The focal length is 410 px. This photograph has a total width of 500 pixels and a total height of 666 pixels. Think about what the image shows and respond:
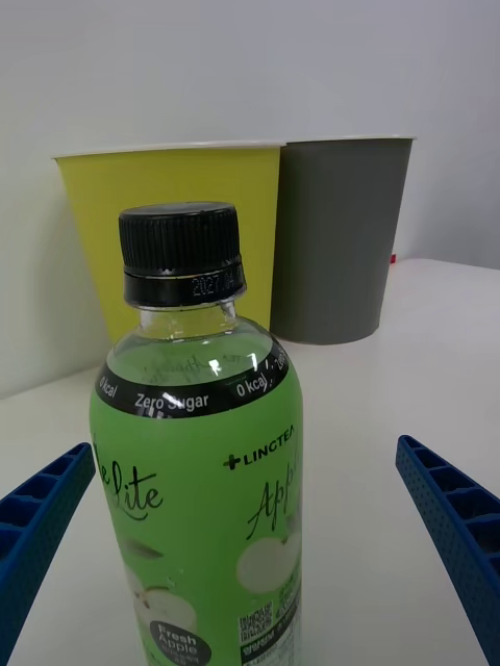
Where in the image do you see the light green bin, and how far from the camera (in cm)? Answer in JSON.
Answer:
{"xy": [255, 219], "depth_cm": 34.7}

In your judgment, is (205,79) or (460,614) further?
(205,79)

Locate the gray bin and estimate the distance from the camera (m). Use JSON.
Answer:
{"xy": [339, 245], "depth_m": 0.456}

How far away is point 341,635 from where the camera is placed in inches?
7.89

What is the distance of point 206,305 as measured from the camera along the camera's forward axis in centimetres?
10.1

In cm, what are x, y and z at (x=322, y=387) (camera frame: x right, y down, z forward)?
(7.5, 5.4, 41.7)

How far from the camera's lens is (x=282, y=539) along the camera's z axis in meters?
0.120

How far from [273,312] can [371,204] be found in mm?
174

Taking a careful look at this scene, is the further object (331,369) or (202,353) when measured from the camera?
(331,369)

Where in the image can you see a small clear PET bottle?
[199, 468]

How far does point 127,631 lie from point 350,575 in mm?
122

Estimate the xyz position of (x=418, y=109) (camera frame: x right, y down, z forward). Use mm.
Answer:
(301, -400, 719)

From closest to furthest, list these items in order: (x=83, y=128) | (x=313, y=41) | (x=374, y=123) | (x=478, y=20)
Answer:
1. (x=83, y=128)
2. (x=313, y=41)
3. (x=374, y=123)
4. (x=478, y=20)

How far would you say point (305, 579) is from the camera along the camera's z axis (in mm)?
229

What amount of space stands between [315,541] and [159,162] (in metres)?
0.271

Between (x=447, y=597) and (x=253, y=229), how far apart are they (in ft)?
0.936

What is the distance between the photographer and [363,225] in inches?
17.72

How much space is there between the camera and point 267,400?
0.104m

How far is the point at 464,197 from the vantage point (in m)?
0.894

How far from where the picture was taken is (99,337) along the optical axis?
0.481m
